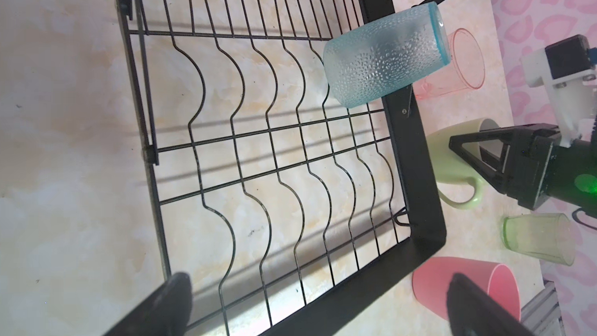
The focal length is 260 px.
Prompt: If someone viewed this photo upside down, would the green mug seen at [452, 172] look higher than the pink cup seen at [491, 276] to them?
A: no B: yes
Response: A

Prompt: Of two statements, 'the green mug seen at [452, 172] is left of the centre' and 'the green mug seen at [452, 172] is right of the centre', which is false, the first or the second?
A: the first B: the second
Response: A

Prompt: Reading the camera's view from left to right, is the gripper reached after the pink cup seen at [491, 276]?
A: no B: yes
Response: A

